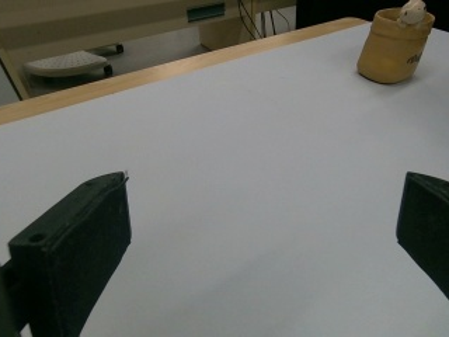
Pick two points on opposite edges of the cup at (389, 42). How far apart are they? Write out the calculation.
Physical size ≈ 7.2 cm
Opposite edges: (369, 35), (421, 54)
Apparent size = √((421 - 369)² + (54 - 35)²) = 55 px
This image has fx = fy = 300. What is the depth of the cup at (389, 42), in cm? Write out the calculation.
Distance from the camera = focal length · physical size / apparent size = 300 · 7.2 / 55 = 39.3 cm
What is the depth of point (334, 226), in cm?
23.4
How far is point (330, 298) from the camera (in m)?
0.192
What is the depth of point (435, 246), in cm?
8.2
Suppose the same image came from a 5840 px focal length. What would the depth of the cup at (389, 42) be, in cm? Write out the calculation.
Distance from the camera = focal length · physical size / apparent size = 5840 · 7.2 / 55 = 764.5 cm
